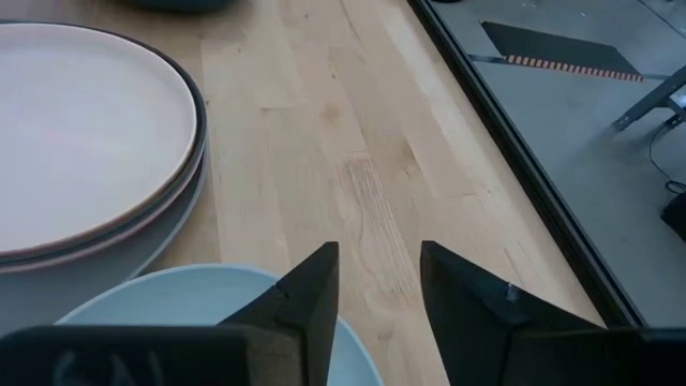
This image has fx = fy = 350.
tool tip to the black frame rail at column 615, row 307 along axis: 140mm
jaw tip to the grey plate at column 41, row 294 distance: 190mm
the black frame rail at column 615, row 307 alignment move from the gripper axis: right 216mm, down 133mm
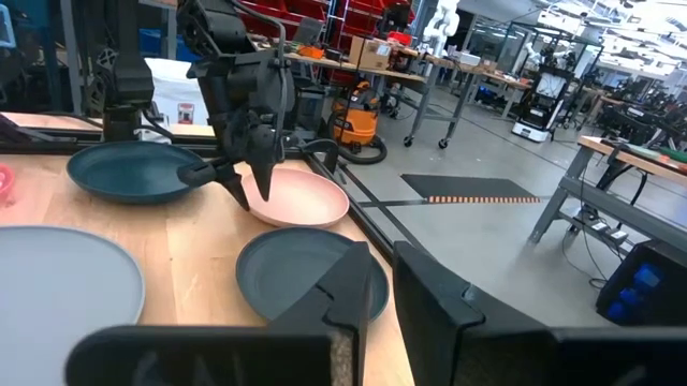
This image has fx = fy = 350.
tool tip to the grey plate at column 72, row 287 along axis: 199mm
the grey plate at column 72, row 287 alignment move from the gripper axis: left 289mm, down 157mm
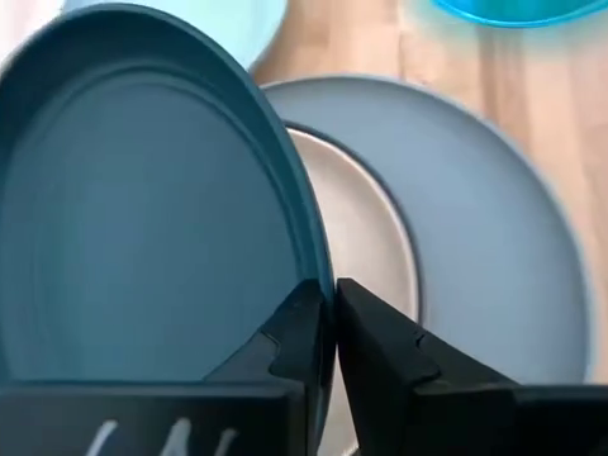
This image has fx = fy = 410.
tool tip to the grey plate at column 508, row 303 along axis: 76mm
the grey plate at column 508, row 303 alignment move from the gripper axis: right 95mm, down 44mm
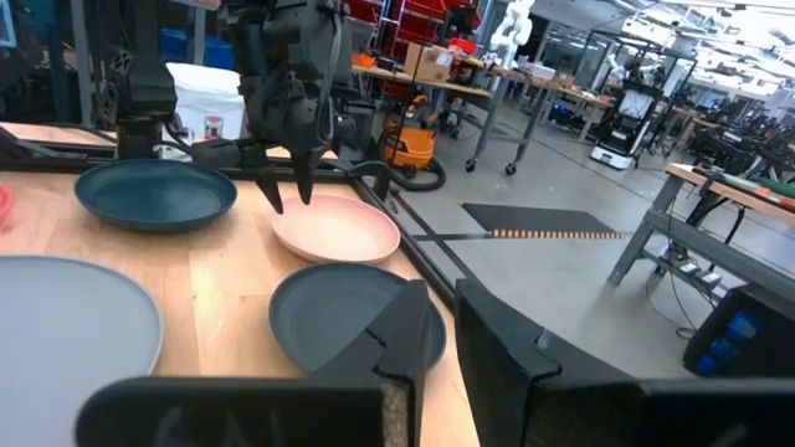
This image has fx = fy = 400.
tool tip to the grey plate at column 81, row 322 along axis: 206mm
the grey plate at column 81, row 322 alignment move from the gripper axis: left 295mm, down 151mm
